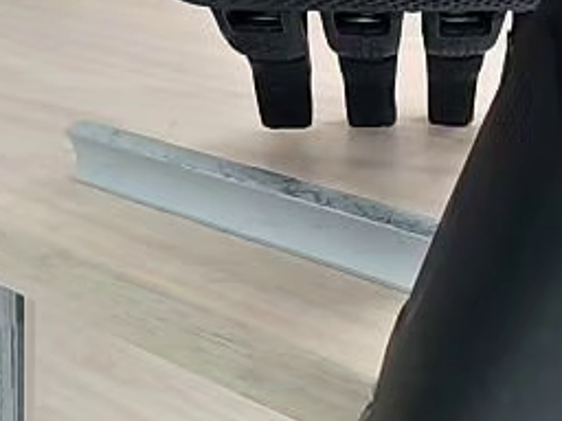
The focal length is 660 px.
(1) Has the spot at pixel (451, 343) got more than 5 cm of space between it and the camera? Answer in JSON.
Solution: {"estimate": true}
(2) Which has the larger depth value, the spot at pixel (34, 259) or the spot at pixel (453, 340)? Answer in JSON.
Solution: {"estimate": "spot at pixel (34, 259)"}
(3) Tell me if the spot at pixel (60, 211) is beyond 20 cm from the camera. Answer in JSON.
Solution: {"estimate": false}
(4) What is the depth value of the spot at pixel (34, 169)? Report lengths in cm. Answer in JSON.
Solution: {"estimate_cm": 16.9}
(5) which one closer to camera, the spot at pixel (440, 305) or the spot at pixel (444, 123)? Answer in JSON.
Solution: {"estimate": "spot at pixel (440, 305)"}
(6) Now find how far the spot at pixel (440, 305) is from the spot at pixel (453, 340). Report lengths in cm. Answer in JSON.
Solution: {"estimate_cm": 0.4}
(7) How far is the spot at pixel (444, 123) to the spot at pixel (451, 343)? Report lengths in cm. Answer in JSON.
Solution: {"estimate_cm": 12.0}
